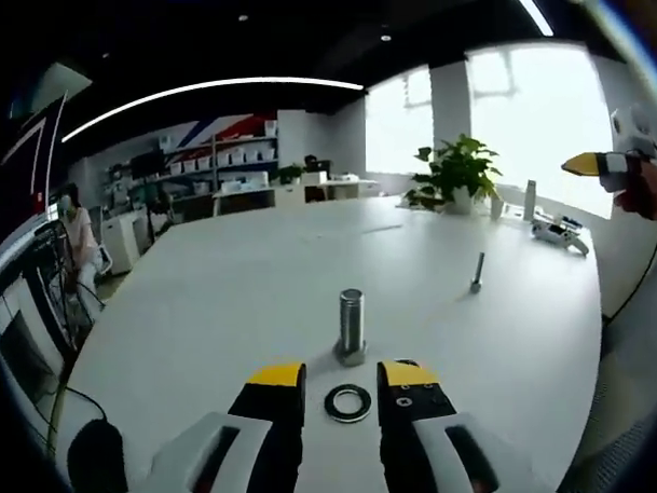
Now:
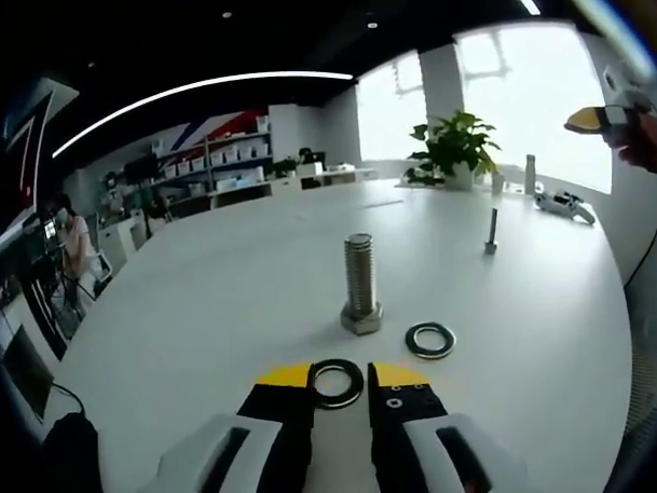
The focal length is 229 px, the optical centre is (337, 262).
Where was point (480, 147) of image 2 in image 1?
[482, 172]
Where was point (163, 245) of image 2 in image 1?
[169, 253]
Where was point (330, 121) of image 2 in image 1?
[338, 130]
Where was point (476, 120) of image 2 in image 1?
[480, 145]
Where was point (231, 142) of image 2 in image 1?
[238, 144]
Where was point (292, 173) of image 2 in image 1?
[297, 180]
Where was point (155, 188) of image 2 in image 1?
[160, 183]
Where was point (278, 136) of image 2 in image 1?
[285, 141]
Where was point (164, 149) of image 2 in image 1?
[171, 145]
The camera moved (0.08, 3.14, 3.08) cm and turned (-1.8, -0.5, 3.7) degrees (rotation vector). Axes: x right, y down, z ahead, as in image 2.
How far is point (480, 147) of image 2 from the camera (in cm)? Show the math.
Same point in image 1: (482, 172)
Lens distortion: too large to triangulate
Depth ≈ 70.6 cm
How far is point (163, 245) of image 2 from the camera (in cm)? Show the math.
Same point in image 1: (169, 253)
Lens distortion: too large to triangulate
Depth ≈ 44.5 cm
